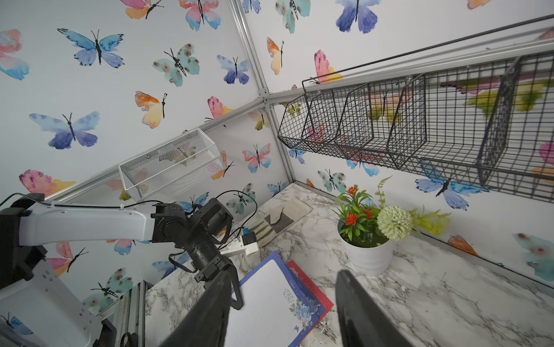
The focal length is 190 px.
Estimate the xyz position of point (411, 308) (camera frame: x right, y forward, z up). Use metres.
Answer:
(0.272, 0.395, -0.259)

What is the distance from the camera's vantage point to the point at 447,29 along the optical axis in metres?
0.32

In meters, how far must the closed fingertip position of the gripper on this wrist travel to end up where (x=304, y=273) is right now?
0.49

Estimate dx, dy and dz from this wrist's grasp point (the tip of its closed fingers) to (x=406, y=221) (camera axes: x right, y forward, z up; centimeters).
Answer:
(24.4, 27.4, -3.6)

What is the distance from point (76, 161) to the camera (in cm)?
57.2

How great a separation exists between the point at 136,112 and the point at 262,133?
46.4 centimetres

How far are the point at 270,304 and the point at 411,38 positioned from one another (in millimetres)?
622

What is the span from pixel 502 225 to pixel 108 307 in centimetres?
111.8

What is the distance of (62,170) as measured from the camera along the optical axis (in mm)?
558

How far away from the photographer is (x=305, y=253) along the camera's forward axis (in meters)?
0.59

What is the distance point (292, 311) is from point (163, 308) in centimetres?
41.8

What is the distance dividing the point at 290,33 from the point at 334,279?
25.91 inches

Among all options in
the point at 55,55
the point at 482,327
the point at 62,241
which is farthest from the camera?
the point at 55,55

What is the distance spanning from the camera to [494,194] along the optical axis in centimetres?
37.5

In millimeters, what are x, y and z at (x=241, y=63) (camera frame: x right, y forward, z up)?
(-147, 768, 400)

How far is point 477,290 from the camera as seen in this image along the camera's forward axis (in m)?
0.38

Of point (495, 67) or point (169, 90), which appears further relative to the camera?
point (169, 90)

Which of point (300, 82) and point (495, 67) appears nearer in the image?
point (495, 67)

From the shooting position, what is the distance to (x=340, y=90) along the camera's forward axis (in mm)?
501

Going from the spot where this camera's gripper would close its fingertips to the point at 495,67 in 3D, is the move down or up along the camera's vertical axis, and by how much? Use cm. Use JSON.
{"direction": "up", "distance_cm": 19.2}

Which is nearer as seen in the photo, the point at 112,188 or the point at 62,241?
the point at 62,241

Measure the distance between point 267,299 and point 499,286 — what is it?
486mm

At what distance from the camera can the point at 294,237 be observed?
2.151 ft

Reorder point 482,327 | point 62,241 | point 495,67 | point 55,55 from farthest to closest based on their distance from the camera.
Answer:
1. point 55,55
2. point 482,327
3. point 62,241
4. point 495,67

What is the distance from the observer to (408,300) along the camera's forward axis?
1.339 ft

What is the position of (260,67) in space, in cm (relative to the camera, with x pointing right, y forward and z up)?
(-7.2, 77.7, 39.1)

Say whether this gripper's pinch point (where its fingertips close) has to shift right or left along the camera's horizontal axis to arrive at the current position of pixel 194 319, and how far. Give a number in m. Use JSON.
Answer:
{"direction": "left", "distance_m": 0.029}
